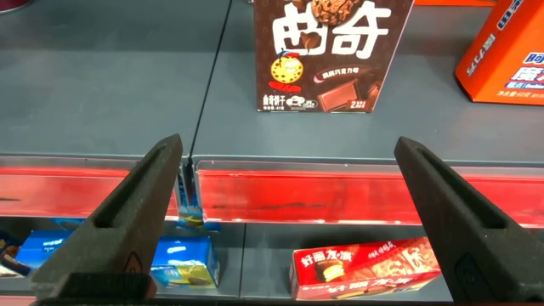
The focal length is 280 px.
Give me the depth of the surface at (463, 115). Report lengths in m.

Looks like 0.209 m.

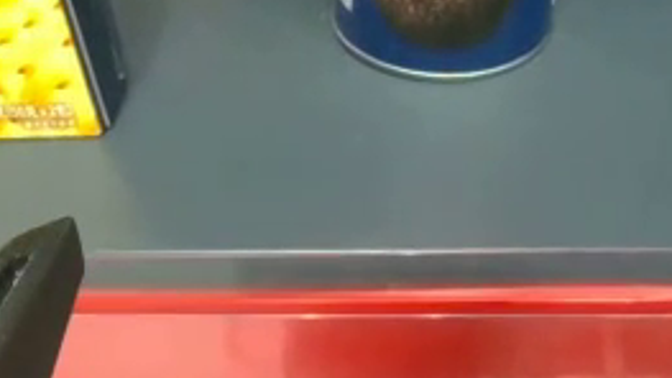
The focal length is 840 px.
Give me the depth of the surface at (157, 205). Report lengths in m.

Looks like 0.202 m.

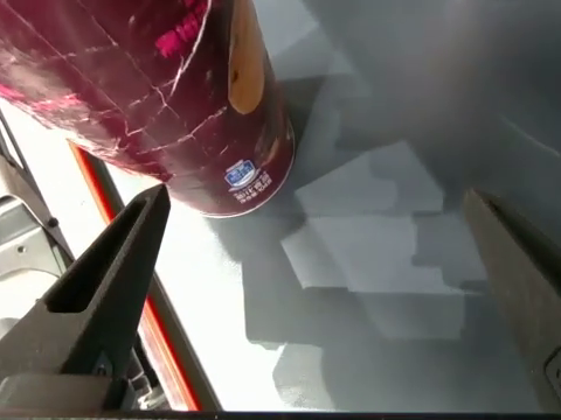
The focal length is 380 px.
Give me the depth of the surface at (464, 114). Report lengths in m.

Looks like 0.183 m.

